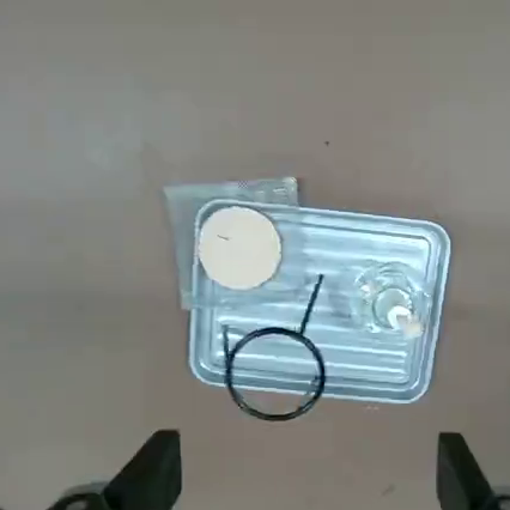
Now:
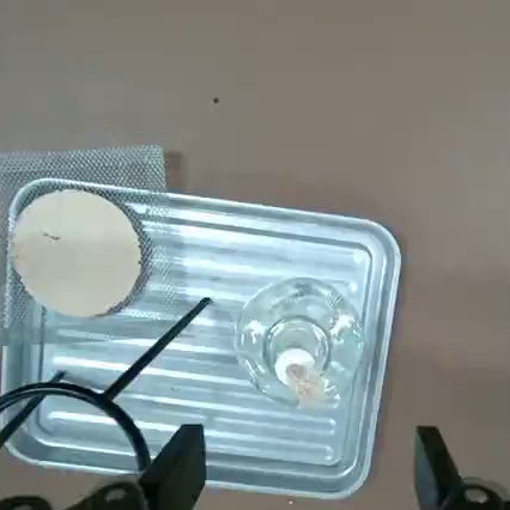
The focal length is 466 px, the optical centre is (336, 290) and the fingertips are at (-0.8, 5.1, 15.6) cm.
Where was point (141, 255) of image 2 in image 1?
[281, 248]
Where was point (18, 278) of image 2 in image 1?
[201, 265]
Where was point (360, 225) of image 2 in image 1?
[423, 224]
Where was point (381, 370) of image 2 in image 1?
[437, 320]
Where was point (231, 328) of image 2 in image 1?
[337, 294]
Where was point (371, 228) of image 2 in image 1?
[430, 225]
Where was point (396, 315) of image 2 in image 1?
[448, 282]
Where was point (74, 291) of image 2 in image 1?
[238, 272]
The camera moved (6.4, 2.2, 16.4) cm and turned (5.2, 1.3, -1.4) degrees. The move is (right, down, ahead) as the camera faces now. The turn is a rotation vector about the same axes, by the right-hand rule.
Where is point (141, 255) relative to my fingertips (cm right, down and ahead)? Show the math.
Same point in image 1: (281, 248)
Lens distortion: small
Without the rotation = (281, 248) rotated by (-5.2, -1.3, 1.4) degrees = (271, 289)
Disparity in x = 271 - 141 = 130 px
Pixels from centre = 271 - 336 = -65 px
Depth = (focal length × move right - pixels from centre × move ahead) / disparity = (466 × 6.4 - (-65) × 16.4) / 130 = (2982.4 - (-1066)) / 130 = 4048.4 / 130 = 31.1 cm
Right of the camera = (x - centre x) × depth / focal length = (141 - 336) × 31.1 / 466 = -13.0 cm
Down from the camera = (y - centre y) × depth / focal length = (255 - 290) × 31.1 / 466 = -2.3 cm
Offset = (right, down, depth) - fingertips = (-13.0, -2.3, 31.1) - (-0.8, 5.1, 15.6) = (-12.2, -7.4, 15.5) cm
Between the fingers? no
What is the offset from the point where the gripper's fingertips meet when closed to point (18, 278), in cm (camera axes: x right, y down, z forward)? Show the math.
Same point in image 1: (201, 265)
Lens distortion: small
Without the rotation = (201, 265) rotated by (-5.2, -1.3, 1.4) degrees = (190, 304)
Disparity in x = 190 - 18 = 172 px
Pixels from centre = 190 - 336 = -146 px
Depth = (focal length × move right - pixels from centre × move ahead) / disparity = (466 × 6.4 - (-146) × 16.4) / 172 = (2982.4 - (-2394.4)) / 172 = 5376.8 / 172 = 31.3 cm
Right of the camera ≈ -21.6 cm
Down from the camera ≈ -0.8 cm
Offset = (right, down, depth) - fingertips = (-21.6, -0.8, 31.3) - (-0.8, 5.1, 15.6) = (-20.8, -5.9, 15.7) cm
Between the fingers? no
